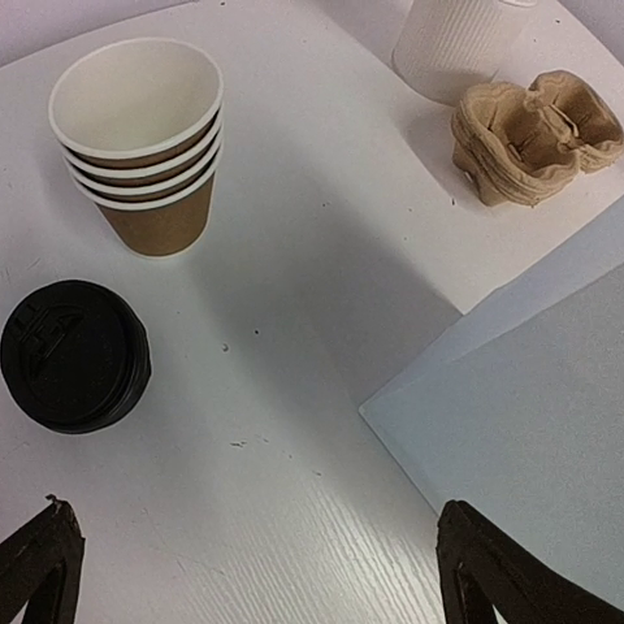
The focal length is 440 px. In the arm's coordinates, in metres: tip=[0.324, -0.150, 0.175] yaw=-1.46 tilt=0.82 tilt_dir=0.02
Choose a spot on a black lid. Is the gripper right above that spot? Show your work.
Black lid: at (74, 343)
Spot straight below the gripper: (234, 492)
Offset right in the picture ≈ -0.094 m
Offset up in the picture ≈ 0.080 m
Picture right, in the arm's axes = (cos(yaw), sin(yaw)) = (cos(-1.46), sin(-1.46)) = (0.111, -0.994)
Picture up, in the arm's axes = (-sin(yaw), cos(yaw)) = (0.994, 0.111)
Move = offset right × picture right + offset up × picture up = -0.094 × (0.111, -0.994) + 0.080 × (0.994, 0.111) = (0.069, 0.102) m
New position = tip + move = (0.324, -0.150) + (0.069, 0.102) = (0.393, -0.048) m
Distance to move = √(0.069² + 0.102²) = 0.123 m
Lined up (within 0.02 m)? 0.123 ≥ 0.02, so no
